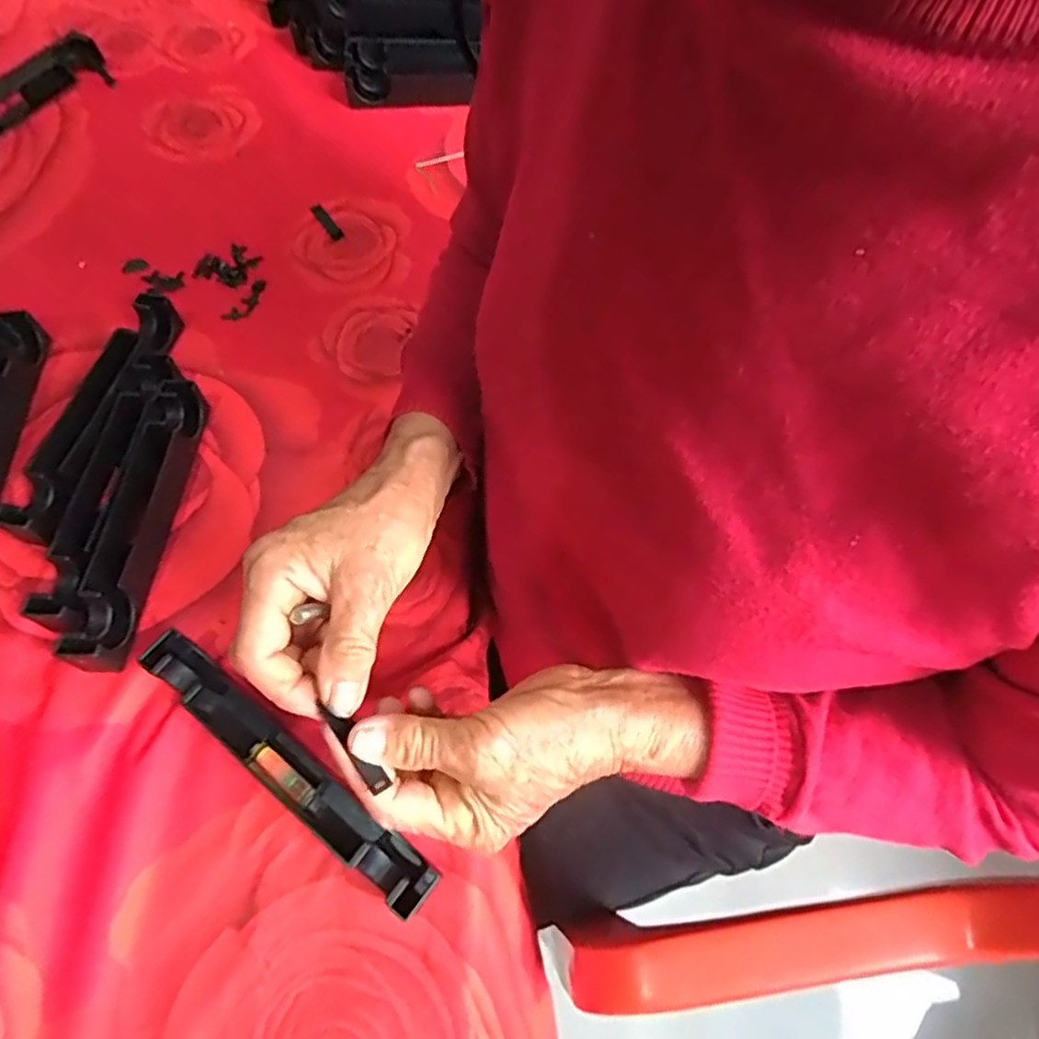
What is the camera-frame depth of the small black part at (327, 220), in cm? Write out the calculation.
Opposite edges: (313, 204), (341, 240)
True size across the line of sight ~ 3.8 cm
Size in the image = sqrt((341 - 313)**2 + (240 - 204)**2) = 46 px
Focal length ~ 660 px
Depth = focal length * true size / size in the image = 660 * 3.8 / 46 = 54.5 cm
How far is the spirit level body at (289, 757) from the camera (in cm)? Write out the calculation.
Opposite edges: (156, 641), (425, 900)
True size across the line of sight ~ 19.5 cm
Size in the image = sqrt((425 - 156)**2 + (900 - 641)**2) = 373 px
Depth = focal length * true size / size in the image = 660 * 19.5 / 373 = 34.5 cm
